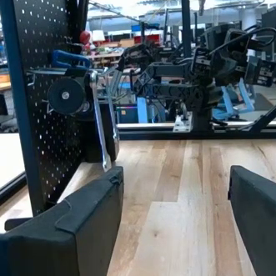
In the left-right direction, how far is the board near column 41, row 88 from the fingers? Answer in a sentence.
In the left-right direction, the board near column 41, row 88 is displaced from the claw by 17.1 cm left.
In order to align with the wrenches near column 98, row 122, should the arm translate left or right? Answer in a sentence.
Relative to my fingers, the wrenches near column 98, row 122 are on my left.
